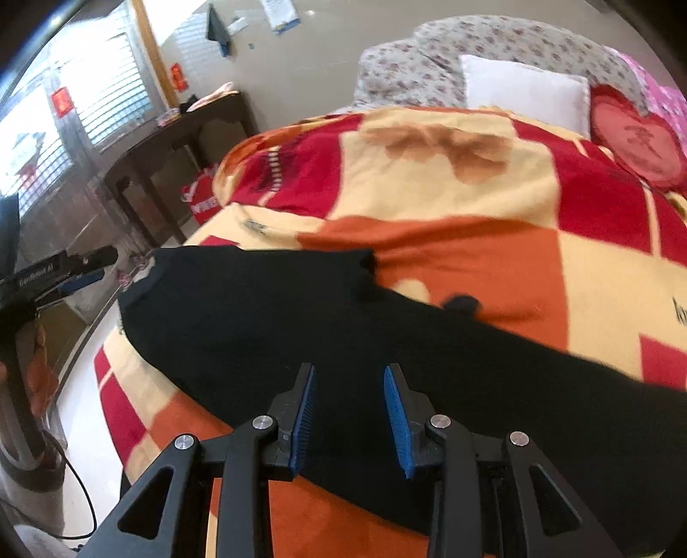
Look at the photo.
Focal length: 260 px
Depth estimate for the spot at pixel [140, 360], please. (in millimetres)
220 millimetres

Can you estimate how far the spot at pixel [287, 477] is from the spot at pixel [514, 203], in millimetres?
266 millimetres

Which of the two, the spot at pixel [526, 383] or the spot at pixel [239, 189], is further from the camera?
The spot at pixel [239, 189]

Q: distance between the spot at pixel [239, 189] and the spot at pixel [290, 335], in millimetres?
370 millimetres

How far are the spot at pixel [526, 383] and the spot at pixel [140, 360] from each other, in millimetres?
338 millimetres

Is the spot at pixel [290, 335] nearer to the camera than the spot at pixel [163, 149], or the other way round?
The spot at pixel [290, 335]

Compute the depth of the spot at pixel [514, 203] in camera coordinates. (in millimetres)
200 millimetres

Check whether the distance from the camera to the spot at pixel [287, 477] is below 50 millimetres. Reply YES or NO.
NO

